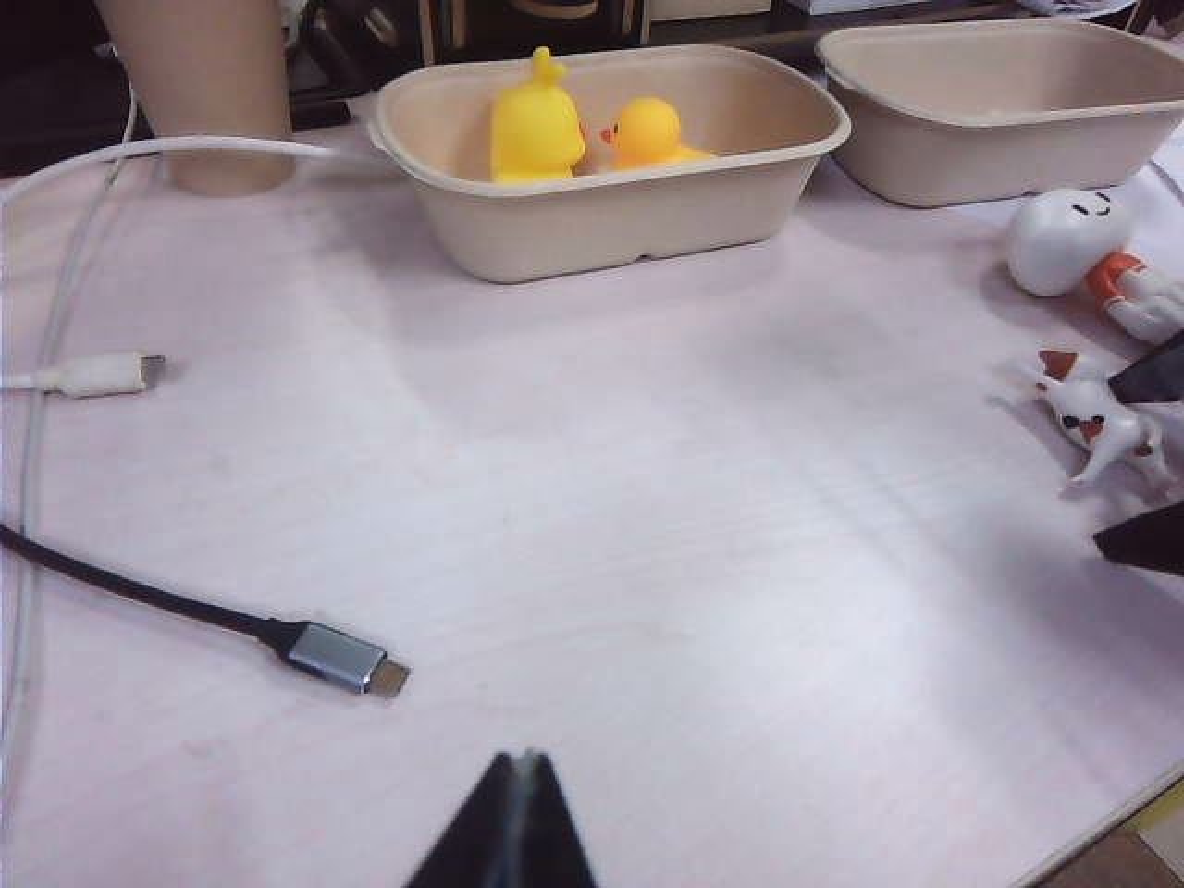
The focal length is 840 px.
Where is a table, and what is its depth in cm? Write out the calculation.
Position in the image: (611, 537)
Endpoints: (43, 532), (1085, 532)
Span in pixels = 1085 - 43 = 1042 px
Actual span: about 29.6 cm
Distance = focal length * actual span / span in pixels = 840 * 29.6 / 1042 = 23.9 cm
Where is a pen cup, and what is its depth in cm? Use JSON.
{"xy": [200, 84], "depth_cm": 32.6}
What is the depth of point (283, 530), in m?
0.235
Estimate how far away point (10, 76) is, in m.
0.325
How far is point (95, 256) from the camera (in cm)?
32.4
